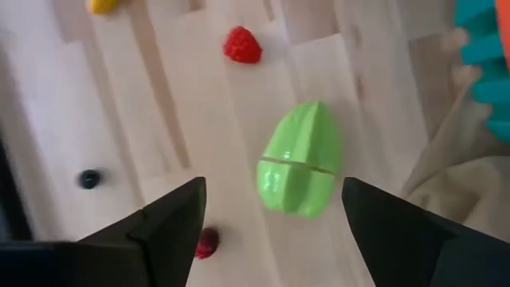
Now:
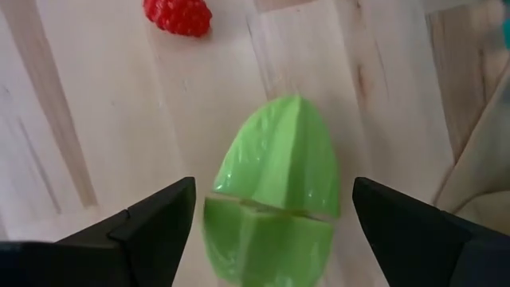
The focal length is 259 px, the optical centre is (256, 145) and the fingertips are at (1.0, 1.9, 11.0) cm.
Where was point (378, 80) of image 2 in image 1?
[373, 87]
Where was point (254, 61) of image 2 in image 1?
[288, 77]
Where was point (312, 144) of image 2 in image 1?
[323, 129]
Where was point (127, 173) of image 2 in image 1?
[209, 148]
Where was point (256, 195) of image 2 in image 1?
[290, 158]
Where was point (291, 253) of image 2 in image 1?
[309, 191]
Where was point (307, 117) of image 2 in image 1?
[320, 113]
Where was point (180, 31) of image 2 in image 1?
[243, 60]
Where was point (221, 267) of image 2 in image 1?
[269, 199]
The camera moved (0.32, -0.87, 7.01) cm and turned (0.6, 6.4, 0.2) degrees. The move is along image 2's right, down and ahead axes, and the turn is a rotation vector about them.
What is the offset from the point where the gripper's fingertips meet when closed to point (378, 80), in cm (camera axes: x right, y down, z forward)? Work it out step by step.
In image 1: (373, 87)
Lens distortion: small
Corrected for the turn = (373, 87) rotated by (-0.6, -6.4, -0.2) degrees = (339, 92)
Disparity in x = 339 - 378 = -39 px
Pixels from centre = 339 - 256 = 83 px
Depth = (focal length * move right - pixels from centre * move ahead) / disparity = (259 * 0.32 - 83 * 7.01) / (-39) = (82.88 - 581.83) / (-39) = -498.95 / (-39) = 12.8 cm
Right of the camera = (x - centre x) * depth / focal length = (378 - 256) * 12.8 / 259 = 6.0 cm
Down from the camera = (y - centre y) * depth / focal length = (80 - 145) * 12.8 / 259 = -3.2 cm
Offset = (right, down, depth) - fingertips = (6.0, -3.2, 12.8) - (1.0, 1.9, 11.0) = (5.0, -5.1, 1.8) cm
If I closed now, would that point be between the fingertips? no
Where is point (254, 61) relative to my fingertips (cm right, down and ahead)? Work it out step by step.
In image 1: (288, 77)
Lens distortion: small
Corrected for the turn = (288, 77) rotated by (-0.6, -6.4, -0.2) degrees = (259, 80)
Disparity in y = 80 - 61 = 19 px
Pixels from centre = 80 - 145 = -65 px
Depth = (focal length * move down - pixels from centre * move ahead) / disparity = (259 * (-0.87) - (-65) * 7.01) / 19 = (-225.33 - (-455.65)) / 19 = 230.32 / 19 = 12.1 cm
Right of the camera = (x - centre x) * depth / focal length = (254 - 256) * 12.1 / 259 = -0.1 cm
Down from the camera = (y - centre y) * depth / focal length = (61 - 145) * 12.1 / 259 = -3.9 cm
Offset = (right, down, depth) - fingertips = (-0.1, -3.9, 12.1) - (1.0, 1.9, 11.0) = (-1.1, -5.8, 1.1) cm
If I closed now, would that point be between the fingertips? no
